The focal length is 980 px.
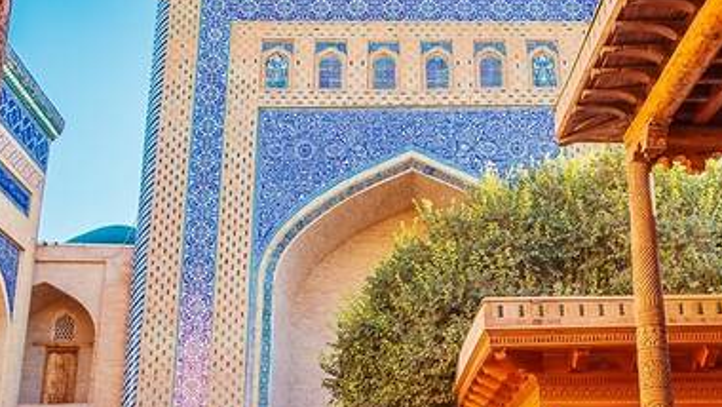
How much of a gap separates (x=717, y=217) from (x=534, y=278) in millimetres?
2408

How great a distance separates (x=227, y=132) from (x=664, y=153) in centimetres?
1175

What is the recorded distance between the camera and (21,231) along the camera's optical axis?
1772 centimetres

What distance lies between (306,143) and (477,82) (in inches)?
132

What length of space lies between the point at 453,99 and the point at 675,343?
11145mm

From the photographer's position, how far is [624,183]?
12856 mm

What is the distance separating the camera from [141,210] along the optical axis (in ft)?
56.1

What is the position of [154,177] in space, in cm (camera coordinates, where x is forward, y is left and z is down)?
(1715, 357, -44)

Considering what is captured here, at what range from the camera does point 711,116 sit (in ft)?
21.7

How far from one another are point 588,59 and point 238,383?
11103mm

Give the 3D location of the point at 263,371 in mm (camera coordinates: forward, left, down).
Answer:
(16319, 1622, 2803)

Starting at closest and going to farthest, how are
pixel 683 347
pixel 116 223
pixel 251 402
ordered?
pixel 683 347, pixel 251 402, pixel 116 223

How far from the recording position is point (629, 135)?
6709 millimetres

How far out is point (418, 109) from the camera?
17784mm

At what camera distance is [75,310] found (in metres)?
18.8

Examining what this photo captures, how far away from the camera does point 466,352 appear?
8.24 m

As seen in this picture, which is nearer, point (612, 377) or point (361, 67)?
point (612, 377)

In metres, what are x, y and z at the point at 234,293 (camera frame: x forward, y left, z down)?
(16.44, 2.11, 1.51)

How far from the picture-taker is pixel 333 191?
56.3 feet

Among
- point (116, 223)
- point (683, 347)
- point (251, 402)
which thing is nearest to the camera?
point (683, 347)

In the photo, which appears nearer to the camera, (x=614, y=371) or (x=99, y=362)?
(x=614, y=371)

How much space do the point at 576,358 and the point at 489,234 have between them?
17.2 ft

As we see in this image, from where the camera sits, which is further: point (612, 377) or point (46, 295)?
point (46, 295)
